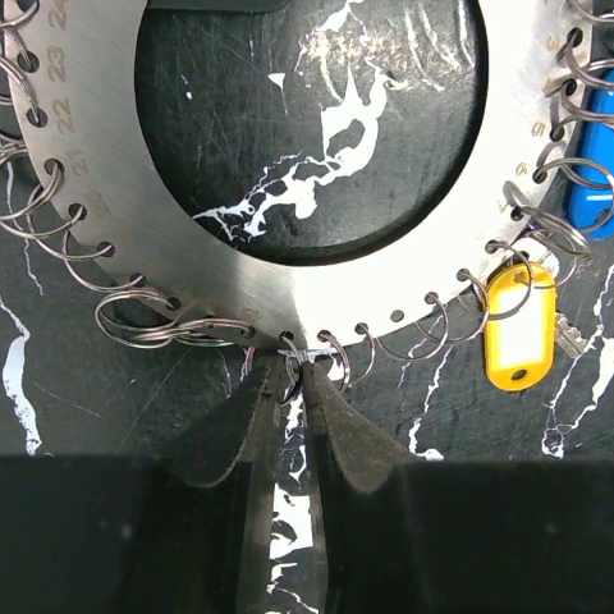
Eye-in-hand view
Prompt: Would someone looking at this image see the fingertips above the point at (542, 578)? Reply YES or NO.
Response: YES.

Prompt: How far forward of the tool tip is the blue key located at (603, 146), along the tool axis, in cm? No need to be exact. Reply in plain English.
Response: The gripper's remaining advance to be level with the blue key located at (603, 146) is 4 cm.

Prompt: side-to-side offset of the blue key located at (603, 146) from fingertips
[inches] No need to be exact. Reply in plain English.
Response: The lateral move that lines the hand up with the blue key located at (603, 146) is 3 in to the right.

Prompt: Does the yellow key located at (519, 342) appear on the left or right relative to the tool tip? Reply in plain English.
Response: With the gripper as reference, the yellow key located at (519, 342) sits to the right.

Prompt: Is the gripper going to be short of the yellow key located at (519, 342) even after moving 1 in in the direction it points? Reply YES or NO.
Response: NO

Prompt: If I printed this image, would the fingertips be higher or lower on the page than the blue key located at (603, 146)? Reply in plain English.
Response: In the image, the fingertips appear lower than the blue key located at (603, 146).

